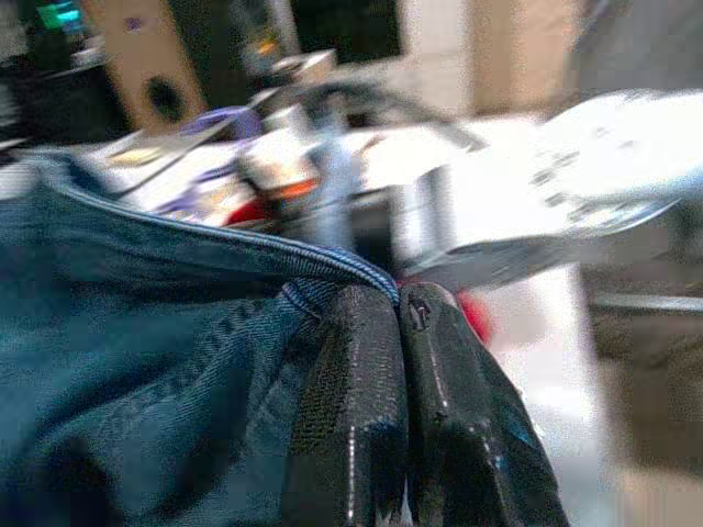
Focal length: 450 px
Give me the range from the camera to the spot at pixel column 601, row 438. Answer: Estimated at 10.2in.
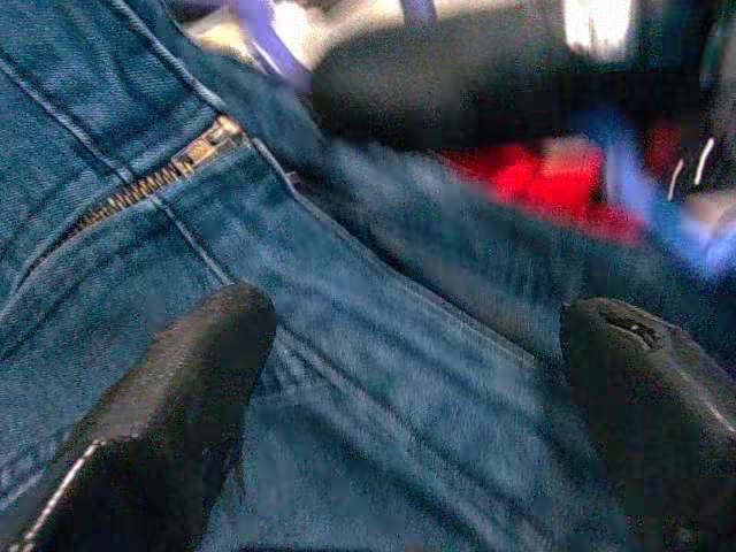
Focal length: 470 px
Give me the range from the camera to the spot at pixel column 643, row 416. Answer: Estimated at 2.7in.
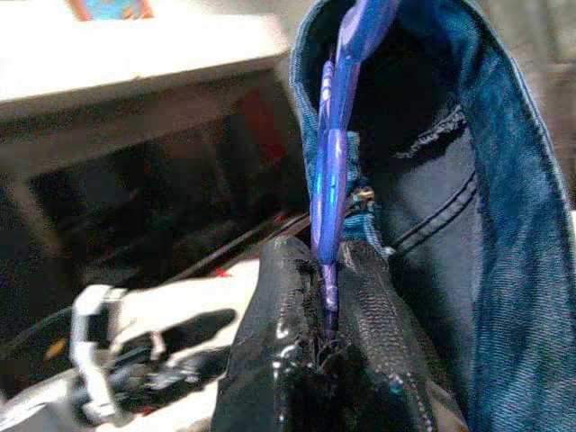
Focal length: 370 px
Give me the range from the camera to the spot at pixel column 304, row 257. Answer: Estimated at 3.1in.
